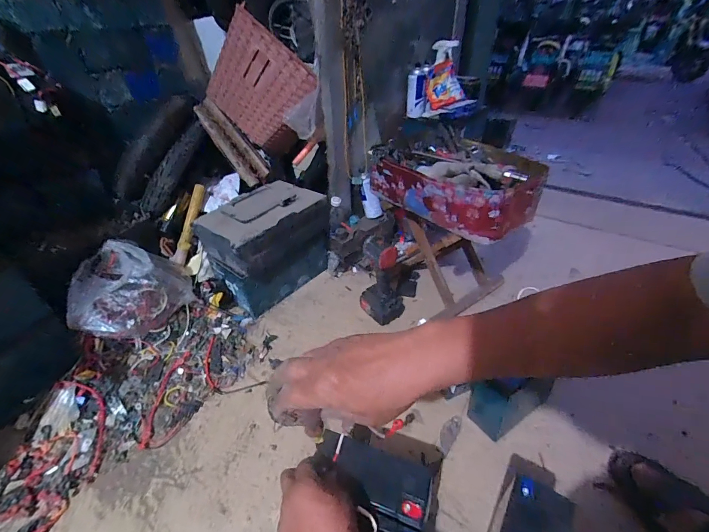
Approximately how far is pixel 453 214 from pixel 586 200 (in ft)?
3.481

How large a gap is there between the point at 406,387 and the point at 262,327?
719 millimetres

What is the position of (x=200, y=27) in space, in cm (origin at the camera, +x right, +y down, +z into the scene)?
(-55.3, -85.9, 120.2)

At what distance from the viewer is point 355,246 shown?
1070mm

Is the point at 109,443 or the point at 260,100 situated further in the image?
the point at 260,100

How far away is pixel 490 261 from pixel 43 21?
5.014ft

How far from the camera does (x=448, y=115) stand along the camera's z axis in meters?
1.180

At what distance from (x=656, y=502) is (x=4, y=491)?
1167 millimetres

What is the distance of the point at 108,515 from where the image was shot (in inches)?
23.95

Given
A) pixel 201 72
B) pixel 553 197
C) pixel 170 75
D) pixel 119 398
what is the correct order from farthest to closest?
pixel 553 197 > pixel 201 72 > pixel 170 75 > pixel 119 398

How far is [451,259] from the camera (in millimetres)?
1122

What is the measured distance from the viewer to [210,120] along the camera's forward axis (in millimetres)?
1031

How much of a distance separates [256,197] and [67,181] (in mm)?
505

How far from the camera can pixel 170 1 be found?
117.2 cm

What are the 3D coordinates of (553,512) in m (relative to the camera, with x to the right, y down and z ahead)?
(0.271, 0.337, 0.456)

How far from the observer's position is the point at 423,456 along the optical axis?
660 mm

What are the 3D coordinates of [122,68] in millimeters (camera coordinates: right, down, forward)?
(-697, -594, 1003)

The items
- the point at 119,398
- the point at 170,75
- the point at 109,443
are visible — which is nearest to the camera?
the point at 109,443

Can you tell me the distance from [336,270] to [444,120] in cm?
65.5

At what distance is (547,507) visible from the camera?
1.513 ft

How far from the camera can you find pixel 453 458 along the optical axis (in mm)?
658

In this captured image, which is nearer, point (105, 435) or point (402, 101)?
point (105, 435)

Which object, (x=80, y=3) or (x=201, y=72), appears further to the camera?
(x=201, y=72)
